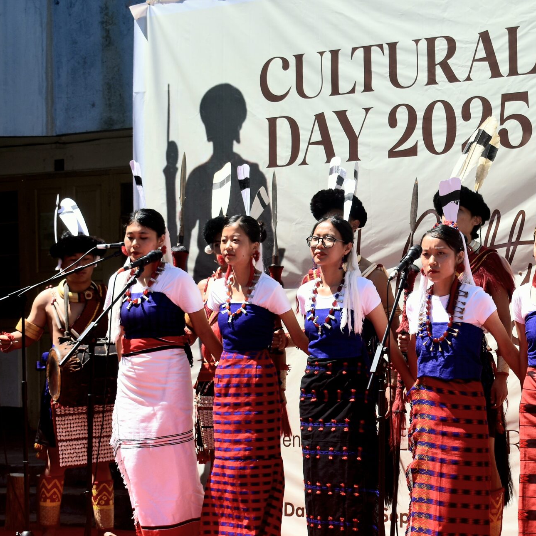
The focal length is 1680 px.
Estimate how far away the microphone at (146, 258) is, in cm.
655.0
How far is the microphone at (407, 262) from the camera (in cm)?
658.0
